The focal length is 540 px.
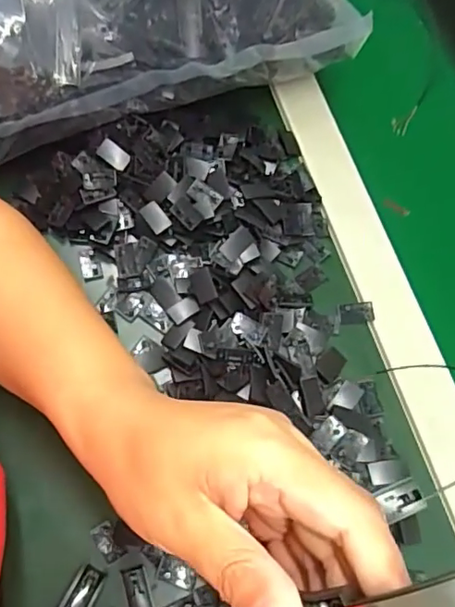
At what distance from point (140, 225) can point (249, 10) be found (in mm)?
170

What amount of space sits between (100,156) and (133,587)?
0.32 metres

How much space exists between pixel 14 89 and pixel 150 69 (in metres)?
0.10

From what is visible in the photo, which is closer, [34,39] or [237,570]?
[237,570]

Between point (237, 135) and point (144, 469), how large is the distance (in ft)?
1.10

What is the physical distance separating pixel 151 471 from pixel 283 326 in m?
0.22

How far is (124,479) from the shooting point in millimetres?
201

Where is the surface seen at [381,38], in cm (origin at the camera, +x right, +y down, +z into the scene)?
(14.5, -25.4, 57.4)

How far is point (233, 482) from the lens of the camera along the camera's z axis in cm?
17.9

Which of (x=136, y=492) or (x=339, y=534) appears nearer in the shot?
(x=339, y=534)

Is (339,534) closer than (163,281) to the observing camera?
Yes

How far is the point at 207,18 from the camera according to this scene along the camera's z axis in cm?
40.6

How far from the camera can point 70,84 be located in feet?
1.25

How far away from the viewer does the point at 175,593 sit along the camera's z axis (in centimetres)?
32.6

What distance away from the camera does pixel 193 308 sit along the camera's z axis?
406 mm

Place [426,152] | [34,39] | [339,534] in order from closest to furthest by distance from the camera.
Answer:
1. [339,534]
2. [34,39]
3. [426,152]

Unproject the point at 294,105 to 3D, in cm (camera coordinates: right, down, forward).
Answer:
(5.4, -16.8, 49.8)

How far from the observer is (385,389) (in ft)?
1.27

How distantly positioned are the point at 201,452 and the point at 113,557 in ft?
0.65

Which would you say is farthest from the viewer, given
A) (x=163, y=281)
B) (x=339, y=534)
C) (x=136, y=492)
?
(x=163, y=281)

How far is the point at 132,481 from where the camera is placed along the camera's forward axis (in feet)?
0.65

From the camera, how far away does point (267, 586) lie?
0.525 feet

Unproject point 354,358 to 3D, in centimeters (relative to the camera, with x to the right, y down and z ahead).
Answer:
(8.9, 4.3, 40.6)
